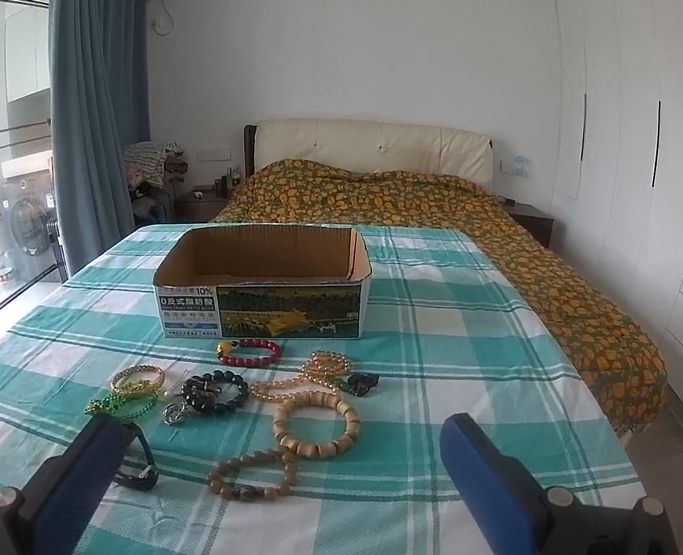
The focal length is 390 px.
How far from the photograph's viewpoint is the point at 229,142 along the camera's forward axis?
8.662 ft

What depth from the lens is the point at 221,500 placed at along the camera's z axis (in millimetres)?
273

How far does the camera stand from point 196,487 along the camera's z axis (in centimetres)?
28.1

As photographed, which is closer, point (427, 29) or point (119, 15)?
point (119, 15)

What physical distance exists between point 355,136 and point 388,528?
2496mm

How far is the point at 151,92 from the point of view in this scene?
8.090 ft

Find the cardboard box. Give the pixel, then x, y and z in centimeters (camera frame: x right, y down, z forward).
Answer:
[261,283], at (-9.9, 0.7, 47.1)

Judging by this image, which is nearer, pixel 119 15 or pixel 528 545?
pixel 528 545

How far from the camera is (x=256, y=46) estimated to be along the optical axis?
2.35 m

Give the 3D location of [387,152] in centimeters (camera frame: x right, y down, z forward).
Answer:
(32.6, -84.4, 250.3)

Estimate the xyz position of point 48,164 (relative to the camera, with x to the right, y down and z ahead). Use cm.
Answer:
(-198.0, -83.6, 200.8)

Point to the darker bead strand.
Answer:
[254,473]

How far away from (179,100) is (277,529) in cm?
296.4

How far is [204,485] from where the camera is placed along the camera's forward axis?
0.935 ft

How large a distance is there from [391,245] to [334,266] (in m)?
0.24

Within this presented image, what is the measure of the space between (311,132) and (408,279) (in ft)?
6.75

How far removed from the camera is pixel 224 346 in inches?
18.42

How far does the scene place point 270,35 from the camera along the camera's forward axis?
232.5cm

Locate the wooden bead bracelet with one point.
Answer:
(317, 424)

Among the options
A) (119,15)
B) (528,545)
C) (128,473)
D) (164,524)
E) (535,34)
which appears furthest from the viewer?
(535,34)
